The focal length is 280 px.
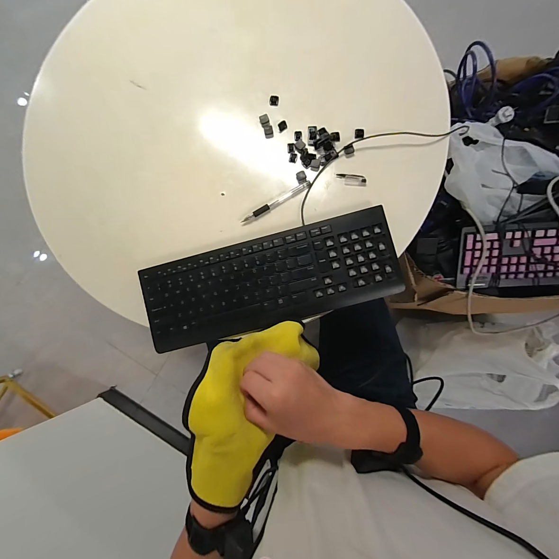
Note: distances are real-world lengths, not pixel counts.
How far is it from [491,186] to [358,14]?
481mm

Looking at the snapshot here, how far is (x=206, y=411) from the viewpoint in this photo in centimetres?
33.7

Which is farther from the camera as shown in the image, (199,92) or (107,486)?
(107,486)

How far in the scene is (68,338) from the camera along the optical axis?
1227 millimetres

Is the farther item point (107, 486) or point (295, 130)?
point (107, 486)

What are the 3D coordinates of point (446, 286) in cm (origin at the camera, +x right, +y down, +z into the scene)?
(40.6, 1.8, 67.1)

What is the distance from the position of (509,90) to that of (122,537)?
1593mm

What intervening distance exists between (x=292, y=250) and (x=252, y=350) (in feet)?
0.562

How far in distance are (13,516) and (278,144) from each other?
3.367 feet

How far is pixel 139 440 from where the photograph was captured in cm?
93.4

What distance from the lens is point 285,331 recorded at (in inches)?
16.16

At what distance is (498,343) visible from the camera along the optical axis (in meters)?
0.831

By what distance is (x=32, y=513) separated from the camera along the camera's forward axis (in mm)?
675

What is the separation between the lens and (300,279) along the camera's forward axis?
450 millimetres

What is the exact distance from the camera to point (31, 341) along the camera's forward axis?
1.246m

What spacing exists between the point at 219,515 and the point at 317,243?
0.397m

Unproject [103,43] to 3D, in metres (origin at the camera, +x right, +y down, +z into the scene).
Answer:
(-0.346, -0.465, 0.547)

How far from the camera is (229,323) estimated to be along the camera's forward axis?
45.2 centimetres

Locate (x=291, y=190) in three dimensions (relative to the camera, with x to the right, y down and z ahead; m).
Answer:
(0.020, -0.154, 0.478)

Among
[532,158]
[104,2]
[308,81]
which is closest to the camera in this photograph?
[308,81]

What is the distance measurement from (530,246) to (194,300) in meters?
0.723

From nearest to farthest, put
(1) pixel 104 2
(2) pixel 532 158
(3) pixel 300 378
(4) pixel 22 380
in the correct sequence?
(3) pixel 300 378, (1) pixel 104 2, (2) pixel 532 158, (4) pixel 22 380
